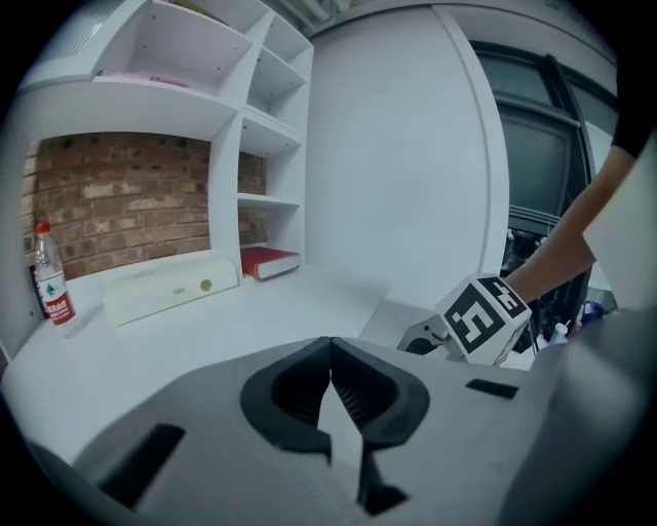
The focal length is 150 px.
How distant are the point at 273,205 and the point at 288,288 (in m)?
0.361

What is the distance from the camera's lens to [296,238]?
2.081 feet

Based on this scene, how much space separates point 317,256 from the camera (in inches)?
38.50

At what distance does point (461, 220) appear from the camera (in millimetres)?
559

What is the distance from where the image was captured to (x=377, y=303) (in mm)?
345

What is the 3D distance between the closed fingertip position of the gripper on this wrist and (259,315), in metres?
0.224

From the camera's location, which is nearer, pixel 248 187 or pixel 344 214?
pixel 248 187

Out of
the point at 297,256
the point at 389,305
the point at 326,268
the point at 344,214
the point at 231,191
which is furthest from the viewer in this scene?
the point at 344,214

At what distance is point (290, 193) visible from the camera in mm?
605

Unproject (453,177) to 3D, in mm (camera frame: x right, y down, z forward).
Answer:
(560, -382, 535)

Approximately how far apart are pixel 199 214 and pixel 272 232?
33.0 centimetres

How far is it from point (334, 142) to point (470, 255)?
930 millimetres

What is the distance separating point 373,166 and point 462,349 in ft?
2.710

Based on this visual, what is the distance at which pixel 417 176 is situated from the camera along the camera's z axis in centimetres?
61.3

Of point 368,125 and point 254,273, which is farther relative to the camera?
point 368,125

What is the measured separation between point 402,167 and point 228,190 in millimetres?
734

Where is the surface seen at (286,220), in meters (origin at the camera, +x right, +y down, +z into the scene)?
(-0.178, -0.178, 0.638)

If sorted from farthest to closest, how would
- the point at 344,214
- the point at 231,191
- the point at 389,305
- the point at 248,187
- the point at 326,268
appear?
the point at 344,214 → the point at 248,187 → the point at 326,268 → the point at 389,305 → the point at 231,191

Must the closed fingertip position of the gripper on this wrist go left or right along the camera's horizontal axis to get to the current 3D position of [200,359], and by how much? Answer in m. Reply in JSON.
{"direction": "left", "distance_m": 0.183}

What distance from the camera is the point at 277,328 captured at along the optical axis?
0.245m

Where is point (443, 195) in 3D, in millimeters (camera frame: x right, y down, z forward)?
(521, -300, 575)

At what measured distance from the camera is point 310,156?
86.1 cm

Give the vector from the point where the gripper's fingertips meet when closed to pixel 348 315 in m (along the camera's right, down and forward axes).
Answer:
(0.031, 0.052, 0.183)

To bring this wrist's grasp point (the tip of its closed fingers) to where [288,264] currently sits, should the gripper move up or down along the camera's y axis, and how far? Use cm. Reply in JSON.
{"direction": "up", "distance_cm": 4.5}

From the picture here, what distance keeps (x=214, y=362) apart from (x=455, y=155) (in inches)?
39.95

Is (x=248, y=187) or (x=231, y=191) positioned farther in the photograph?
(x=248, y=187)

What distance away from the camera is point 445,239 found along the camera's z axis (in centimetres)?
61.2
